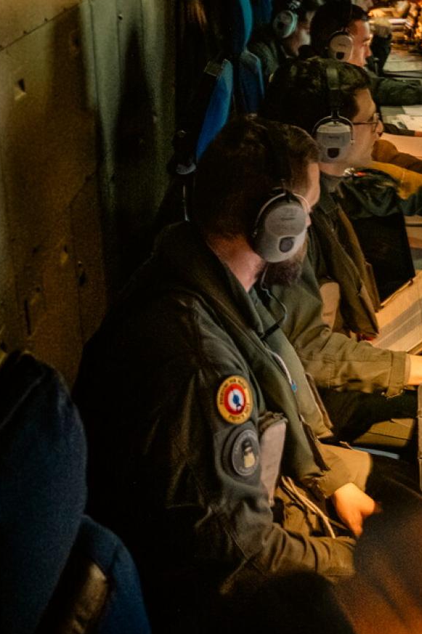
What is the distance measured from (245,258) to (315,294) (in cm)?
58

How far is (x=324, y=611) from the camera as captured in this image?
5.32 feet

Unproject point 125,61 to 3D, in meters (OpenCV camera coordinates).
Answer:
(-0.47, -1.39, 3.76)

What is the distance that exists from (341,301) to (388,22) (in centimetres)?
486

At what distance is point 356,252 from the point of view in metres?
2.89

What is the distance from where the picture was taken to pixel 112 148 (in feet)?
12.1

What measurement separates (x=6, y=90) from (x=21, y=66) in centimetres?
17

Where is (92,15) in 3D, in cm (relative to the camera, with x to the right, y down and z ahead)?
(-54, -137, 311)

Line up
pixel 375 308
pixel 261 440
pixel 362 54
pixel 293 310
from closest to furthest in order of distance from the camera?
pixel 261 440, pixel 293 310, pixel 375 308, pixel 362 54

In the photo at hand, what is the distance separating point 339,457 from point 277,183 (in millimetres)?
867

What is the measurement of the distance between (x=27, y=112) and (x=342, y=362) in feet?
4.47

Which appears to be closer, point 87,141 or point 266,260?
point 266,260

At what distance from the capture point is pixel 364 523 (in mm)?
2124

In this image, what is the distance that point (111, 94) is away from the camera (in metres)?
3.56

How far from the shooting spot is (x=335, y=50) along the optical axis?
170 inches

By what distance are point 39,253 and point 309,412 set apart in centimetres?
118

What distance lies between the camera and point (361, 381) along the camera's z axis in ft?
7.59

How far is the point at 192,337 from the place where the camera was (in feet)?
5.28

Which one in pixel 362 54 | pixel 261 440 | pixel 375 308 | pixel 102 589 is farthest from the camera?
pixel 362 54

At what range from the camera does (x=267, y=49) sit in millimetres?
5199

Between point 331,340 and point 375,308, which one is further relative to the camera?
point 375,308

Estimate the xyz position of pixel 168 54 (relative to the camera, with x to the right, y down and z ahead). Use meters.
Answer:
(-0.30, -1.84, 4.86)

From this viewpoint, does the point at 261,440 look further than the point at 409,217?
No
